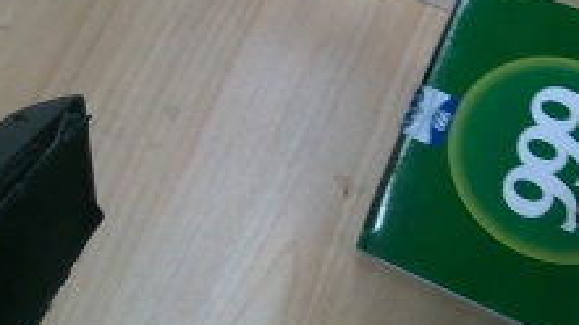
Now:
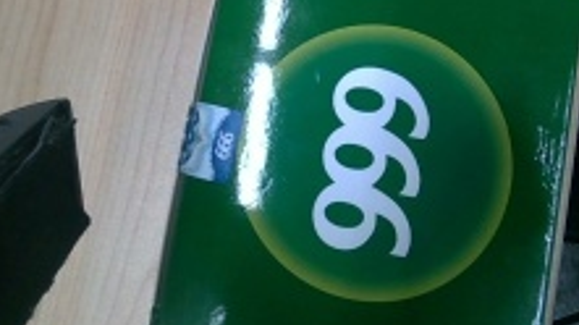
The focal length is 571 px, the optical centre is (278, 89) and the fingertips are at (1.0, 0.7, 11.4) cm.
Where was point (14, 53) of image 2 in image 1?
[212, 44]
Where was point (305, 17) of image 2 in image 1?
[517, 42]
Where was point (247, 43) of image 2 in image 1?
[471, 51]
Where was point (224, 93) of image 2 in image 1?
[447, 83]
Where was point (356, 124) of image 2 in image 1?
[547, 126]
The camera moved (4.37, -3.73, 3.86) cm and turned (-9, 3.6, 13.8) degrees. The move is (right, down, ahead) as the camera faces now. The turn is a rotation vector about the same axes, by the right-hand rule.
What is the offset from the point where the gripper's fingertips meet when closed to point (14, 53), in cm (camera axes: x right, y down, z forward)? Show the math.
In image 1: (212, 44)
Lens distortion: small
Without the rotation = (212, 44) rotated by (9, -3.6, -13.8) degrees = (154, -26)
Shift in x = 154 - 14 = 140 px
Pixels from centre = 154 - 278 = -124 px
Depth = (focal length * move right - pixels from centre * move ahead) / shift = (571 * 4.37 - (-124) * 3.86) / 140 = (2495.27 - (-478.64)) / 140 = 2973.91 / 140 = 21.2 cm
Right of the camera = (x - centre x) * depth / focal length = (14 - 278) * 21.2 / 571 = -9.8 cm
Down from the camera = (y - centre y) * depth / focal length = (53 - 89) * 21.2 / 571 = -1.3 cm
Offset = (right, down, depth) - fingertips = (-9.8, -1.3, 21.2) - (1.0, 0.7, 11.4) = (-10.8, -2.0, 9.8) cm
If I closed now, would that point be between the fingertips? no
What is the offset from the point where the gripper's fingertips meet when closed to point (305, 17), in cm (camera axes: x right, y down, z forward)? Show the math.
In image 1: (517, 42)
Lens distortion: small
Without the rotation = (517, 42) rotated by (9, -3.6, -13.8) degrees = (454, -100)
Shift in x = 454 - 305 = 149 px
Pixels from centre = 454 - 278 = 176 px
Depth = (focal length * move right - pixels from centre * move ahead) / shift = (571 * 4.37 - 176 * 3.86) / 149 = (2495.27 - 679.36) / 149 = 1815.91 / 149 = 12.2 cm
Right of the camera = (x - centre x) * depth / focal length = (305 - 278) * 12.2 / 571 = 0.6 cm
Down from the camera = (y - centre y) * depth / focal length = (17 - 89) * 12.2 / 571 = -1.5 cm
Offset = (right, down, depth) - fingertips = (0.6, -1.5, 12.2) - (1.0, 0.7, 11.4) = (-0.4, -2.2, 0.8) cm
If I closed now, would that point be between the fingertips? no
